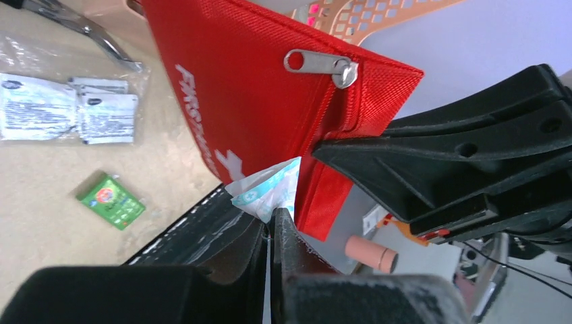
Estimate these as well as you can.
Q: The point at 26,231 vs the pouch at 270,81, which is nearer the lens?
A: pouch at 270,81
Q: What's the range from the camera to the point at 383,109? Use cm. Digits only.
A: 12.3
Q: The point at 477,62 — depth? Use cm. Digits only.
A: 55.8
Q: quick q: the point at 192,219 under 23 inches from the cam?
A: Yep
